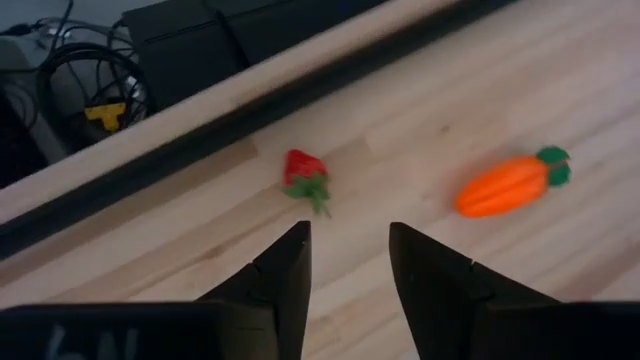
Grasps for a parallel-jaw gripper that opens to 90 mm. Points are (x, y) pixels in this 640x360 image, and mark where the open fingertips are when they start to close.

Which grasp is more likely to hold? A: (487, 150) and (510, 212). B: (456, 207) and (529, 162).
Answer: A

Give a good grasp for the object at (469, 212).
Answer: [[503, 141], [505, 220]]

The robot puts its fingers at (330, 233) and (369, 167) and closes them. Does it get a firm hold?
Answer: No

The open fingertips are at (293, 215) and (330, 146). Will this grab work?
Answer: Yes

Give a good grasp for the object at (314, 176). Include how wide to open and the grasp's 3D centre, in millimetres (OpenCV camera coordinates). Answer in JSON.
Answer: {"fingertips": [[288, 210], [326, 148]], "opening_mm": 55, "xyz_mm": [-11, -3, 242]}

